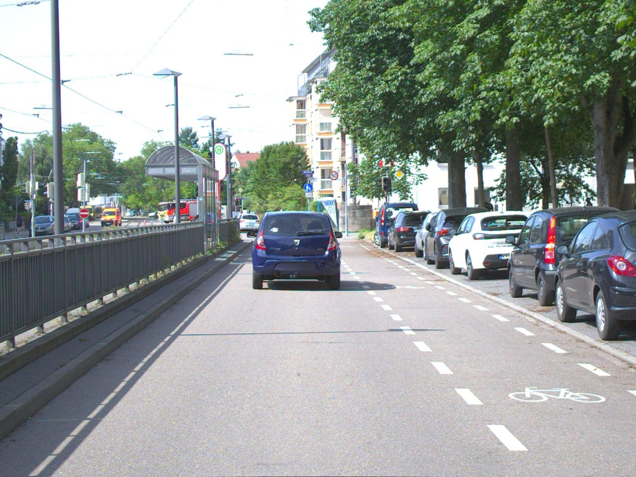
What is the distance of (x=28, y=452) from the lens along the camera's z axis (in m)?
8.61

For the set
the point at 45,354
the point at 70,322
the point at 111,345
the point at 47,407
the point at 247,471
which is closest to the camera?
the point at 247,471

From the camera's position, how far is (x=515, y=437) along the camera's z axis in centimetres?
934

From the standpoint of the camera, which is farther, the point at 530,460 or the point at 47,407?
the point at 47,407

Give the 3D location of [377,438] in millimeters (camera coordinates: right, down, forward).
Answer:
(397, 1336, 9151)

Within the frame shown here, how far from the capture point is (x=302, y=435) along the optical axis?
30.6 feet

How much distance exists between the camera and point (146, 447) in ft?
29.0

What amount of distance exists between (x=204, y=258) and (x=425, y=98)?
14.0m

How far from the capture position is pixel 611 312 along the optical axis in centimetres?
1596

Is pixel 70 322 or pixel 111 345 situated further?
pixel 70 322

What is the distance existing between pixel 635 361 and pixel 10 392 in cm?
671

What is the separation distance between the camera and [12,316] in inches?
465

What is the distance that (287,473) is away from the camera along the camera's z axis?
26.1ft

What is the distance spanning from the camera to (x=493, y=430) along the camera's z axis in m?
9.73

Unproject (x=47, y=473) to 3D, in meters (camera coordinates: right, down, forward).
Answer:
(-1.56, 1.35, 7.87)

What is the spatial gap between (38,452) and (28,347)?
12.7 ft

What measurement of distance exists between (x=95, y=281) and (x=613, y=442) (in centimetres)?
853

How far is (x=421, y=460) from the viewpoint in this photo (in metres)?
8.45

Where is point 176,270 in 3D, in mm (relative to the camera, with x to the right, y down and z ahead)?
(-2712, 605, 26112)

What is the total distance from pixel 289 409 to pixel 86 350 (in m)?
3.48

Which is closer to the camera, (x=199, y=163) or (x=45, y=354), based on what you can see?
(x=45, y=354)

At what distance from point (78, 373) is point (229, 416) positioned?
2078mm

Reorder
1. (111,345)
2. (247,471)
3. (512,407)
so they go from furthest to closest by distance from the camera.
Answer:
(111,345)
(512,407)
(247,471)
